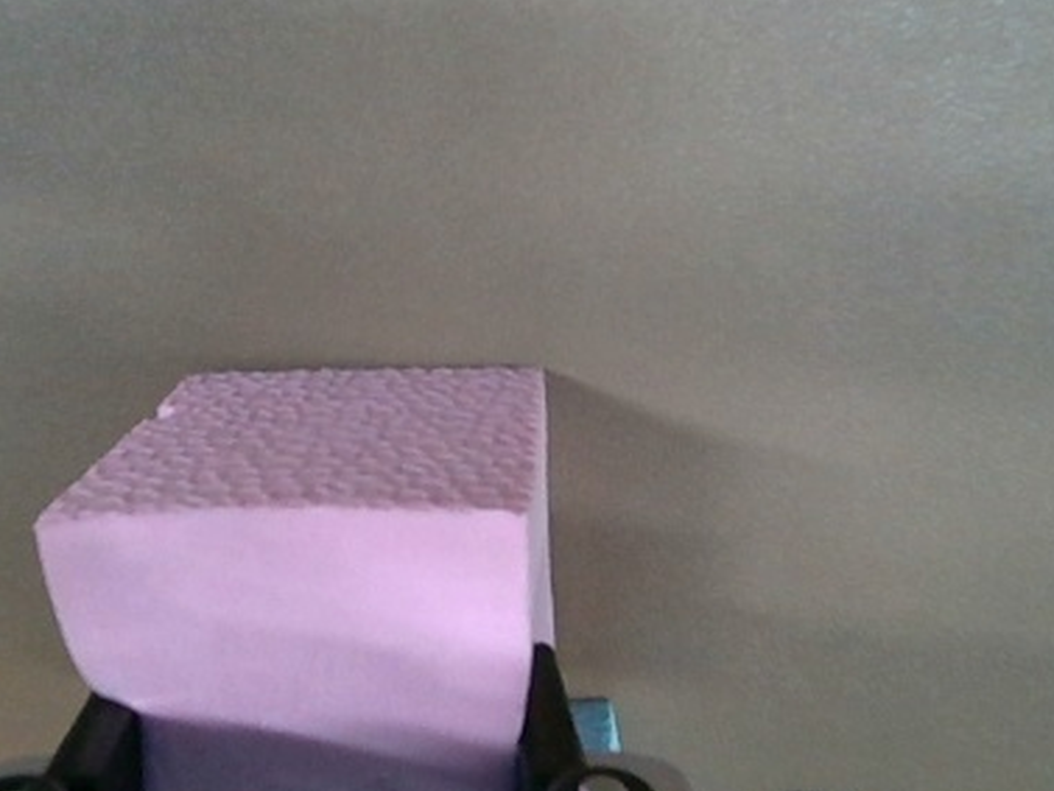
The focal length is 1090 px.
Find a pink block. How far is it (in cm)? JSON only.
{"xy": [297, 568], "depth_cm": 12.2}
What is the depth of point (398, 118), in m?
0.169
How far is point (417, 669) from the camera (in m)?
0.123
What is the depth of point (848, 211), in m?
0.161
